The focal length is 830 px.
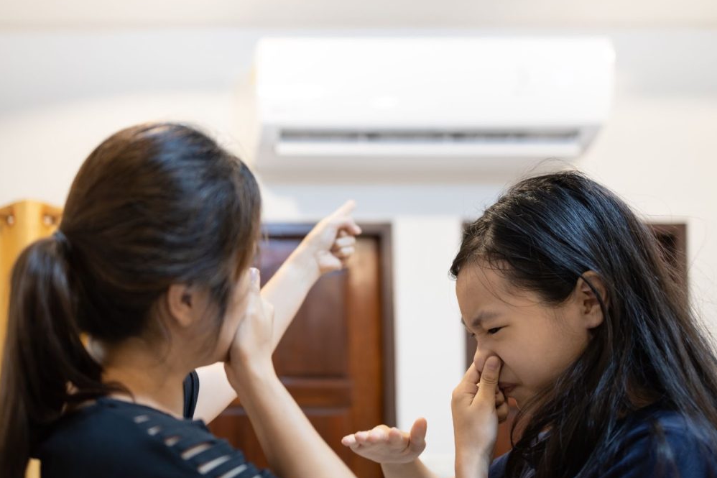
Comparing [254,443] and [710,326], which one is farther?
[254,443]

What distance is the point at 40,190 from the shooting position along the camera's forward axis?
332 centimetres

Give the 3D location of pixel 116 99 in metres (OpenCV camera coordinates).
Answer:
(-0.98, -0.56, 3.35)

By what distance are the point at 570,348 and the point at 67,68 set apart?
2749 mm

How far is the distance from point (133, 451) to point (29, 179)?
2.75 metres

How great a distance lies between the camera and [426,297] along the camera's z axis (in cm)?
340

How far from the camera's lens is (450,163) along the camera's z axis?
3.24 meters

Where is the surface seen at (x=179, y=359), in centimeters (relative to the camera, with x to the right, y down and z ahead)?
(-21, 14, 97)

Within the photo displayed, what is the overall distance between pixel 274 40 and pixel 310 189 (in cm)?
67

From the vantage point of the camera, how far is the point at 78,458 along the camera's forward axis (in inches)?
33.3

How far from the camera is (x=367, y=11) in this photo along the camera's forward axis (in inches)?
127

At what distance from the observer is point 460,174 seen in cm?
340

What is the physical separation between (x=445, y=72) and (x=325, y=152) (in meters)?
0.53

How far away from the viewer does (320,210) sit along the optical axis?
3.39 m

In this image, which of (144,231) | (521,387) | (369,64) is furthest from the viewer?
(369,64)

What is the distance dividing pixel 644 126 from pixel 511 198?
2407 mm

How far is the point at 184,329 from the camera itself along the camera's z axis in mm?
945

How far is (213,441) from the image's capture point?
0.88 metres

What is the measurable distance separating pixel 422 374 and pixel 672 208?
123cm

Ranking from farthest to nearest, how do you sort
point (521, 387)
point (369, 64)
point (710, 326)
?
1. point (369, 64)
2. point (710, 326)
3. point (521, 387)

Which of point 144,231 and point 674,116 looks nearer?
point 144,231

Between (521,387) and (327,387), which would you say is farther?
(327,387)

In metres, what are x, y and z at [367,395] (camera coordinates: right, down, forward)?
(0.04, 0.65, 3.45)
